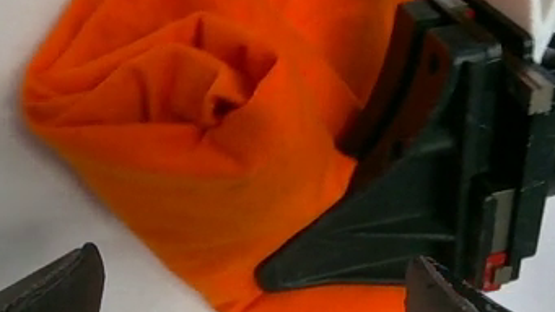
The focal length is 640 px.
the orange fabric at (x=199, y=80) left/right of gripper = left
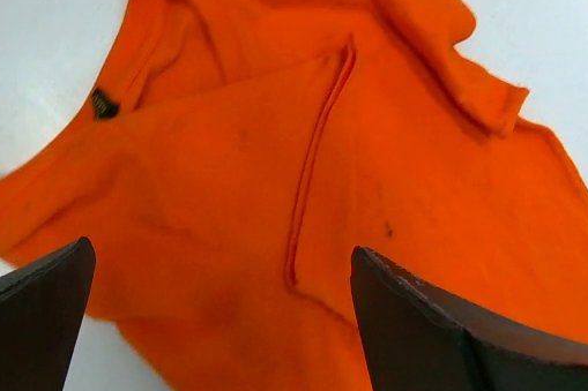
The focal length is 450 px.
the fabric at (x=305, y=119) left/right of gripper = right
